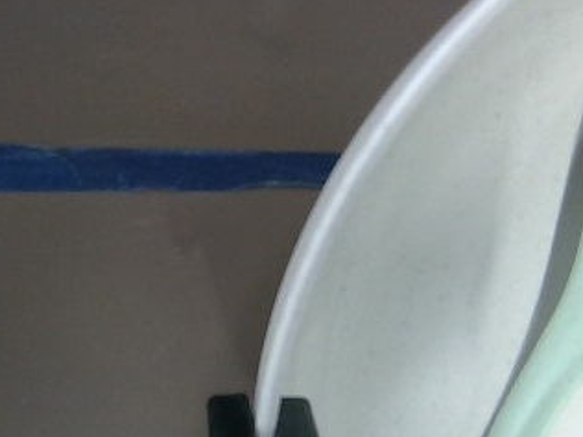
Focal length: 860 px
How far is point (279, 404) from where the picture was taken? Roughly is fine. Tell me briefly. 15 centimeters from the camera.
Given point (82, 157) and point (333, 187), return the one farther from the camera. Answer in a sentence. I think point (82, 157).
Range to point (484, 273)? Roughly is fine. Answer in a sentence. Its depth is about 18 centimeters.
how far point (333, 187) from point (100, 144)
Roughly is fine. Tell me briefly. 7 centimeters or so.
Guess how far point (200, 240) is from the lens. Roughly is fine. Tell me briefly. 21 centimeters, roughly.
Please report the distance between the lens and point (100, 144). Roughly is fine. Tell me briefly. Close to 19 centimeters.
